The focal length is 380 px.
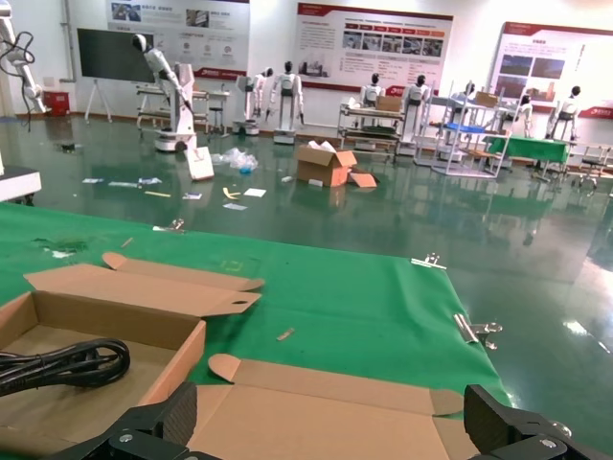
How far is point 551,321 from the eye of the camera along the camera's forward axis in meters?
2.17

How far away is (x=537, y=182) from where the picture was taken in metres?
5.87

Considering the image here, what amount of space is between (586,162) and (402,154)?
2.97 meters

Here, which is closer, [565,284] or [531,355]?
[531,355]

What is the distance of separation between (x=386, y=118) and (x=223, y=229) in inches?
183.13

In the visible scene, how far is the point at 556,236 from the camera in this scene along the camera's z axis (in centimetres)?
359.0

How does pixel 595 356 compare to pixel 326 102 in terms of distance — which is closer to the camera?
pixel 595 356

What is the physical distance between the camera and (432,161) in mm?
6223

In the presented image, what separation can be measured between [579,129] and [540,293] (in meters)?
5.24

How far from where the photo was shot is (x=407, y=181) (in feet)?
16.85

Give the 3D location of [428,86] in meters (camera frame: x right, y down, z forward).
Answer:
(2.086, -2.535, 6.488)

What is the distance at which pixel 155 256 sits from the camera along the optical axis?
2.458 ft

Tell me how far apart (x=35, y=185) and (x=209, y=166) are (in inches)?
69.35

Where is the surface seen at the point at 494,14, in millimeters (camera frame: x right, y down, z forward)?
(3034, -3549, 6046)

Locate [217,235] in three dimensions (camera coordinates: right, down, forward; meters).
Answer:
(-0.209, 0.006, 0.869)

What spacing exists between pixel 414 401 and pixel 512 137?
6.24m

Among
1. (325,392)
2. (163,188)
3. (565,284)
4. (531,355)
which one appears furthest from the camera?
(163,188)

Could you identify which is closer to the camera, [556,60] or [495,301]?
[495,301]

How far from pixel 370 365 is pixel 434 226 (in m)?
3.23

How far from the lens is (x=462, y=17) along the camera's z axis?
6.13 m

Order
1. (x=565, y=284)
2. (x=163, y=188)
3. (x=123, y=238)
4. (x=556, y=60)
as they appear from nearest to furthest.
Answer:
1. (x=123, y=238)
2. (x=565, y=284)
3. (x=163, y=188)
4. (x=556, y=60)

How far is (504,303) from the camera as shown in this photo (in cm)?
231.7

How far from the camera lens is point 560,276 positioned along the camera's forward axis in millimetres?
2753
